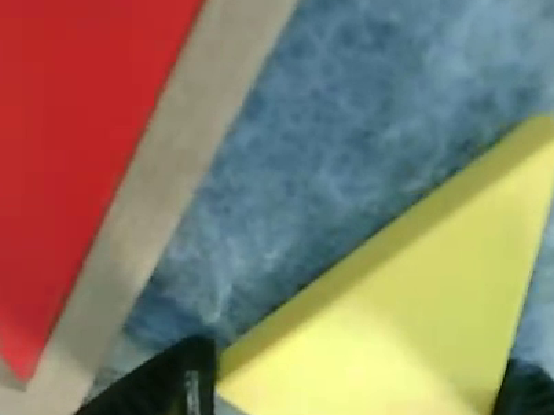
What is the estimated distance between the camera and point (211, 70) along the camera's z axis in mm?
76

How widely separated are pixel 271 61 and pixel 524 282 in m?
0.047

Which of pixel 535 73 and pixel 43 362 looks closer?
pixel 535 73

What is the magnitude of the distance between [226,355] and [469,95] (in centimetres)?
6.0

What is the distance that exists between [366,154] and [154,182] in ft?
0.100

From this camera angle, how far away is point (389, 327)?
0.096 meters

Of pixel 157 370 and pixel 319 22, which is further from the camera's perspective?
pixel 157 370

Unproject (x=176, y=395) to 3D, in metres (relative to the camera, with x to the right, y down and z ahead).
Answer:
(-0.016, 0.031, 0.099)

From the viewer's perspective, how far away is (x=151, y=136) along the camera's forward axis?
82 millimetres

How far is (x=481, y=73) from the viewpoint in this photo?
8.3cm

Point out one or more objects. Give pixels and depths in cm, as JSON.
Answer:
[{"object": "yellow triangle", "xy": [407, 334], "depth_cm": 9.6}]

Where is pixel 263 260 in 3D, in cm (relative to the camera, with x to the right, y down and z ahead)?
(-0.2, 0.9, 10.2)

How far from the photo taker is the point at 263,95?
0.086 m

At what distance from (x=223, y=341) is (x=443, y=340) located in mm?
39

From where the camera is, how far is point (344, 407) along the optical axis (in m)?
0.106

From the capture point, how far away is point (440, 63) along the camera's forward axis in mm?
83

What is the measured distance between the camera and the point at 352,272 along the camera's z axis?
0.094 metres
